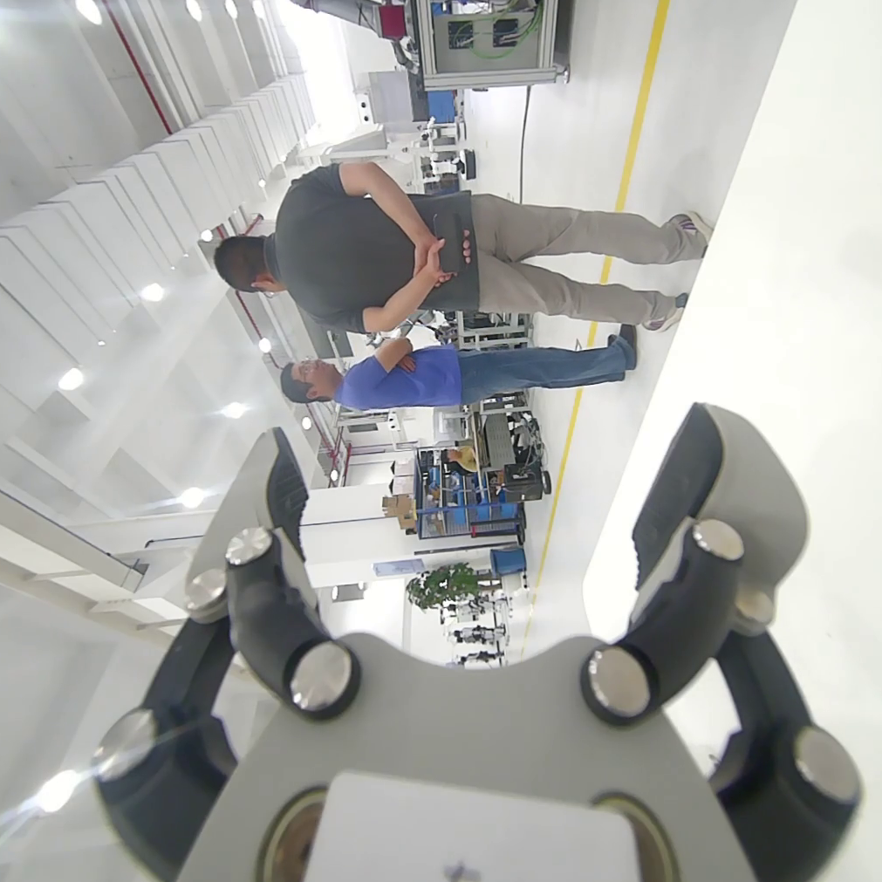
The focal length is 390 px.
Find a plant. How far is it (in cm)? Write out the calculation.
Location: (454, 581)
Endpoints: (407, 597), (477, 574)
Span in the image = √((477 − 407)² + (597 − 574)²) = 74 px
Actual span ≈ 111.5 cm
Distance = focal length × actual span ÷ span in the image = 390 × 111.5 ÷ 74 = 587.6 cm
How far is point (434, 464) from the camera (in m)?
5.52
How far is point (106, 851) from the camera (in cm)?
328.9
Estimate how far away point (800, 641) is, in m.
0.30
